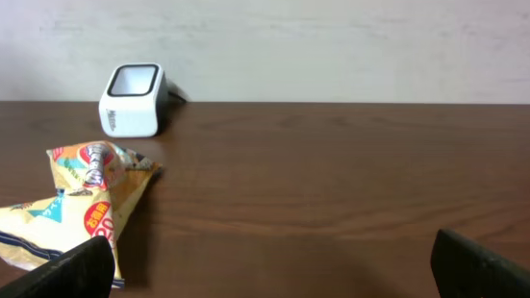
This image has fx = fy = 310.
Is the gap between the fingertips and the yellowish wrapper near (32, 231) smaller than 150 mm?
No
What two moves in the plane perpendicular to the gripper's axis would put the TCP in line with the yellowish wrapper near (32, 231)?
173 mm to the left, 77 mm down
